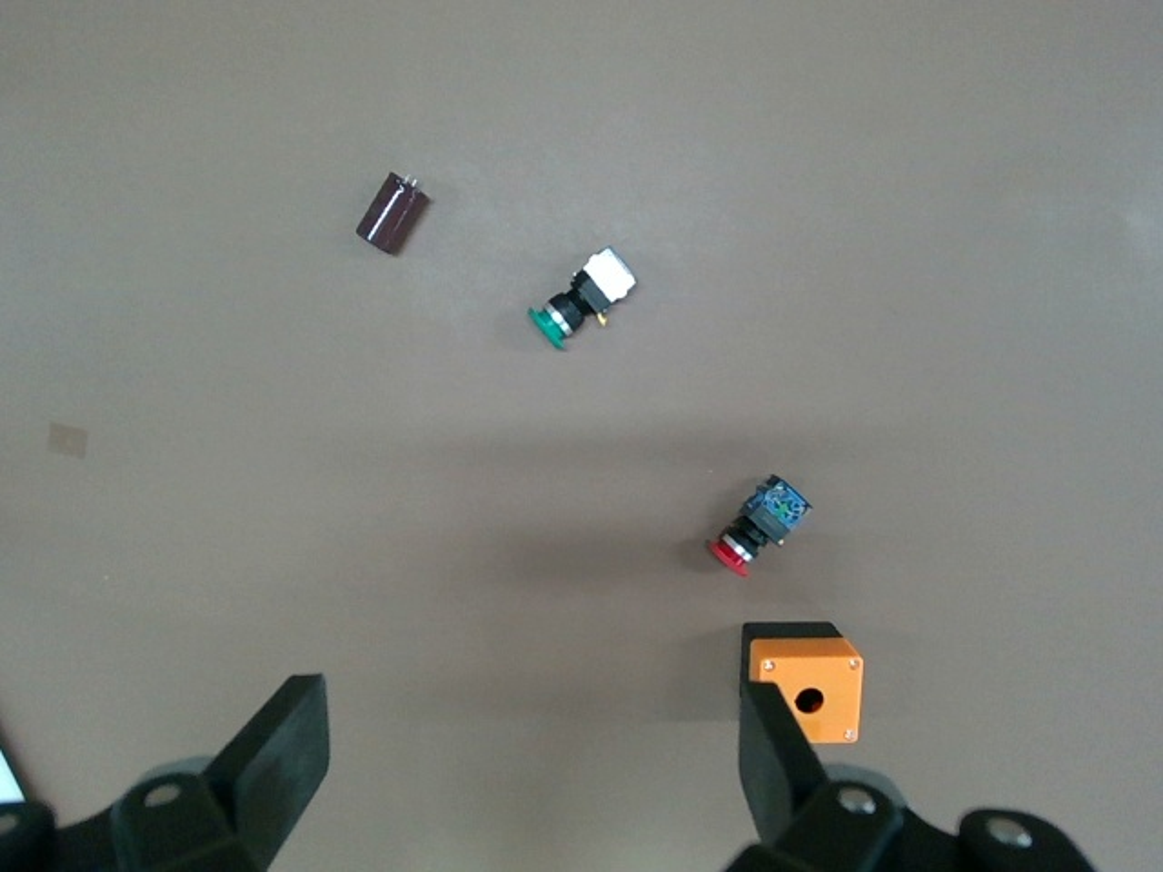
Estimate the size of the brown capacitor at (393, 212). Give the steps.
Real size ≈ 5.3 cm
Endpoints: (375, 244), (413, 180)
Size in the image = √((413 - 375)² + (244 - 180)²) = 74 px
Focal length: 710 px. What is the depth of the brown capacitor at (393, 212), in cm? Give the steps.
Depth = focal length × real size / size in the image = 710 × 5.3 / 74 = 50.9 cm
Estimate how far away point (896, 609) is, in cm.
58.1
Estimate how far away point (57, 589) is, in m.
0.574
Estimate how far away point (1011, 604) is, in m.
0.580
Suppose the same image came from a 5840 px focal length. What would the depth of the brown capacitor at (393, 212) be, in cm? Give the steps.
Depth = focal length × real size / size in the image = 5840 × 5.3 / 74 = 418.3 cm
